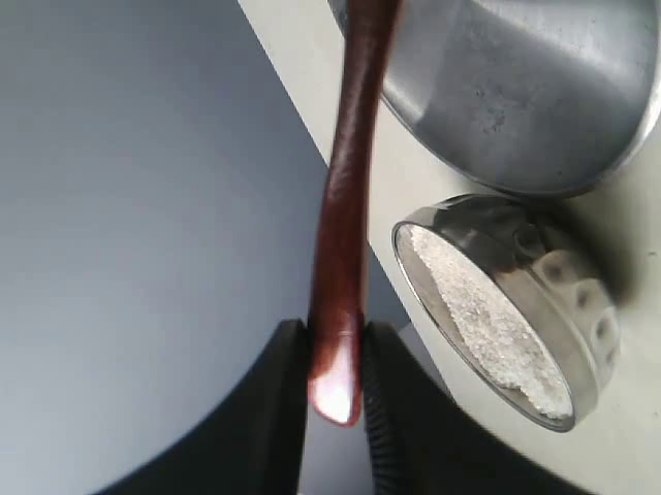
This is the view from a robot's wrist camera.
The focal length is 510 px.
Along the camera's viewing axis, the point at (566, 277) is 22.8 centimetres out.
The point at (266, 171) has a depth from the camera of 88.3 centimetres.
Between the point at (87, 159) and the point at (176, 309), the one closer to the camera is the point at (87, 159).
